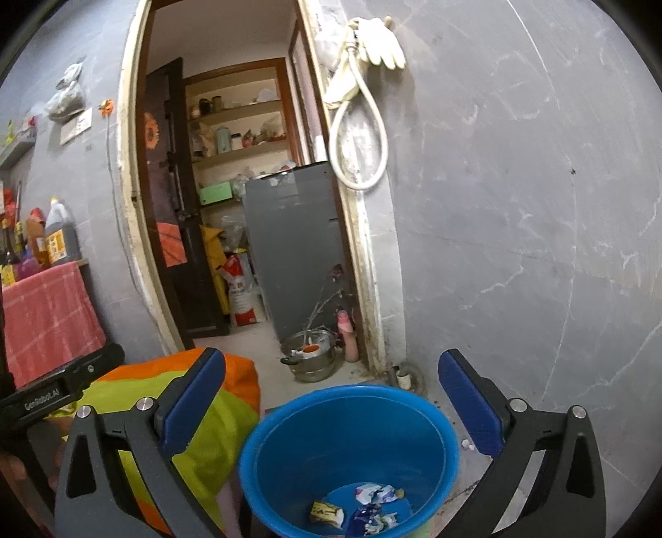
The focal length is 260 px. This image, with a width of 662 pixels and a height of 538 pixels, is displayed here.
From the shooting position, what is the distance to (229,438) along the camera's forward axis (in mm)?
253

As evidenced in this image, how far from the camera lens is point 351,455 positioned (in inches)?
15.19

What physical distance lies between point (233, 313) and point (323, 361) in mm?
911

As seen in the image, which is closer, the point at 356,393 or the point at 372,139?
the point at 356,393

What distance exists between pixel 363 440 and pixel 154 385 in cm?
35.2

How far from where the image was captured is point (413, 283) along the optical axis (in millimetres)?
778

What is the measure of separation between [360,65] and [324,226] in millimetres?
730

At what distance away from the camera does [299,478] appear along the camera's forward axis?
33.3 cm

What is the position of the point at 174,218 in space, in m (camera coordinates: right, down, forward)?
(-0.947, -0.352, 1.333)

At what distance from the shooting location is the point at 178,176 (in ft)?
4.206

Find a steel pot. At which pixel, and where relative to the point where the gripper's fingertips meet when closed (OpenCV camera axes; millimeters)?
(308, 356), offset (-79, 283, 836)

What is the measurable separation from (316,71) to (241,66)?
1486 mm

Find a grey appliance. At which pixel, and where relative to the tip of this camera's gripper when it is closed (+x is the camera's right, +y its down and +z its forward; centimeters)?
(290,248), offset (-17.2, -15.5, 99.6)

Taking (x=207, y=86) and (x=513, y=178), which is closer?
(x=513, y=178)

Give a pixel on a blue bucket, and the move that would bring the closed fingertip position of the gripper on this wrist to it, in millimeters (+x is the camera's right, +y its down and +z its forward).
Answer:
(290, 435), offset (-59, 207, 200)

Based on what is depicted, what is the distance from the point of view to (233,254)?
64.55 inches

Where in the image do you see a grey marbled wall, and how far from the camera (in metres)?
(517, 207), 0.335 metres

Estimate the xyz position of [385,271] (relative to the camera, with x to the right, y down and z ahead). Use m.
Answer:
(0.191, -0.013, 0.842)

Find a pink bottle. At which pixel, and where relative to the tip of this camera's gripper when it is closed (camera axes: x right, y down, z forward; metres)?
(351, 335), offset (0.094, 0.218, 0.920)

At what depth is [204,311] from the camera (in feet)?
4.906

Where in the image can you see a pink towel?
(46, 319)

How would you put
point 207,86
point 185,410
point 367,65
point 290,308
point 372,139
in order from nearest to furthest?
1. point 185,410
2. point 367,65
3. point 372,139
4. point 290,308
5. point 207,86

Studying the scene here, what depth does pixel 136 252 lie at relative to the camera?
0.632 meters
